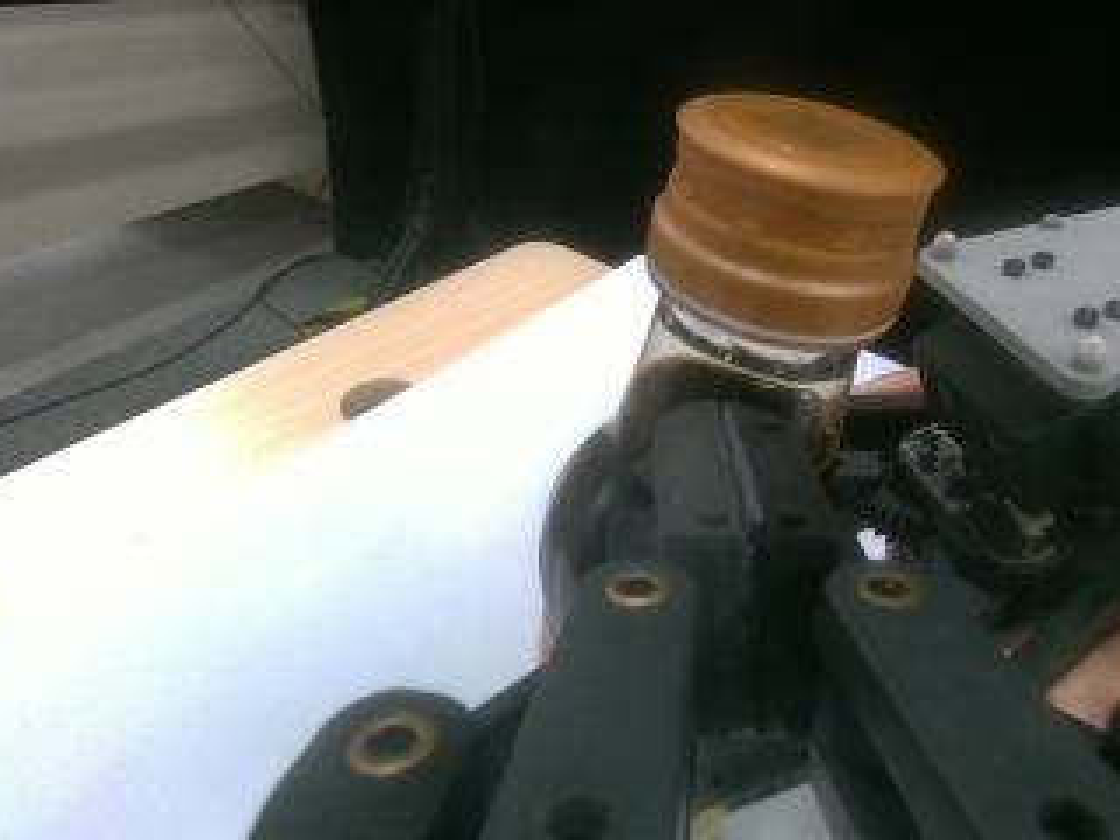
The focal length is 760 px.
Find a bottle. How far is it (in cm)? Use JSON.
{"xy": [789, 204], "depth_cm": 10.0}
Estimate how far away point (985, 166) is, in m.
0.783
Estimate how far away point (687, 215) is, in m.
0.108
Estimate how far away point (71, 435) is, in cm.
124.4
